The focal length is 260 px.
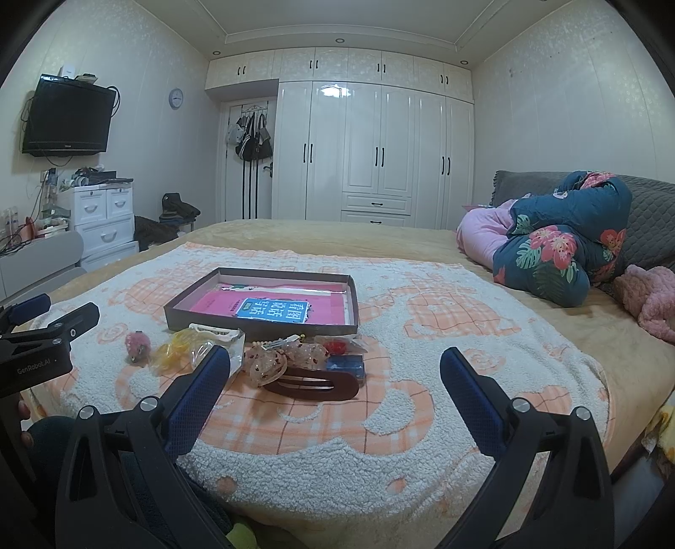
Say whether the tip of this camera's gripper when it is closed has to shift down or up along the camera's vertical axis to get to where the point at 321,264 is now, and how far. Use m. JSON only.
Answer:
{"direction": "up", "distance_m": 0.073}

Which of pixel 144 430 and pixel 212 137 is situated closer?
pixel 144 430

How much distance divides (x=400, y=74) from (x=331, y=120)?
1.050 m

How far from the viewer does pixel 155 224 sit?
1.578 meters

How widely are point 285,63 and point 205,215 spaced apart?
2.218m

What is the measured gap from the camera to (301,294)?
1.744 feet

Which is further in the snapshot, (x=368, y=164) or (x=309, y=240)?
(x=368, y=164)

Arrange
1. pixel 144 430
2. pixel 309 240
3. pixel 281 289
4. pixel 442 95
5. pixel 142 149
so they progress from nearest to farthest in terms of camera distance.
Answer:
pixel 144 430, pixel 281 289, pixel 309 240, pixel 142 149, pixel 442 95

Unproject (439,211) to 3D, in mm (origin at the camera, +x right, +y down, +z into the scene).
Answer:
(1224, -775, 2787)

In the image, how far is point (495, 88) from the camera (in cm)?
179.7

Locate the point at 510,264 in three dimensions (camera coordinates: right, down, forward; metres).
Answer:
(0.519, -0.039, 0.640)

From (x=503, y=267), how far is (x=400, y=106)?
103.22 inches

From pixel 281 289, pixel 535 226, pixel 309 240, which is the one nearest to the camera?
pixel 281 289

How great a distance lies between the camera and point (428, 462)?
0.172m

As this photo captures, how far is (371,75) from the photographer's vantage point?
2.303 metres

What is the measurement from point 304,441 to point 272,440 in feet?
0.095

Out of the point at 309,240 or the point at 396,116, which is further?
the point at 396,116

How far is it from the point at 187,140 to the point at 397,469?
3279mm

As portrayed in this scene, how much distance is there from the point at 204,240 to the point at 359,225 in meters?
1.060

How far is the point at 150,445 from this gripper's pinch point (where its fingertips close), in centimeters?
9.9

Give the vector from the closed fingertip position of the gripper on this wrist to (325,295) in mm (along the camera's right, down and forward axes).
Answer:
(-22, 0, 405)

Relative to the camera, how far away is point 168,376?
245 millimetres

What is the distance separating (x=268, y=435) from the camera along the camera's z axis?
197 mm

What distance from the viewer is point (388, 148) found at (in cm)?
259.6

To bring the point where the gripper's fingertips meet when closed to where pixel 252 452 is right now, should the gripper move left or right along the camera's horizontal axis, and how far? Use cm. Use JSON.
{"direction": "left", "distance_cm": 7.2}

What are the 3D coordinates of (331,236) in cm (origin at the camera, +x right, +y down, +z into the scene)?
(-1.7, -19.9, 124.8)

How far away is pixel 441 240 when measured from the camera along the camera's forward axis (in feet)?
4.607
